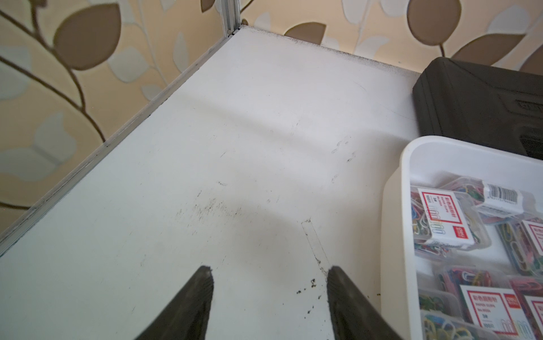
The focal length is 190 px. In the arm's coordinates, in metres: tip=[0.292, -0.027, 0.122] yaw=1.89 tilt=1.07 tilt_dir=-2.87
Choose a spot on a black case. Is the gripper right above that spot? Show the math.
Black case: at (479, 104)
Where the gripper would land: (261, 292)
Gap right in the image: about 0.280 m
Gap up in the image: about 0.195 m
Image right, in the arm's axes = (cos(yaw), sin(yaw)) = (cos(1.89), sin(1.89)) = (-0.314, 0.949)
Image up, in the arm's axes = (-sin(yaw), cos(yaw)) = (-0.949, -0.314)
Move = gap right * image right + gap up * image up = 0.280 * (-0.314, 0.949) + 0.195 * (-0.949, -0.314) = (-0.273, 0.204) m
Target = tip + move = (0.292, -0.027) + (-0.273, 0.204) = (0.019, 0.177) m
Length of the move = sqrt((-0.273)^2 + 0.204^2) = 0.341 m
Lined up (within 0.02 m)? 0.341 >= 0.02, so no
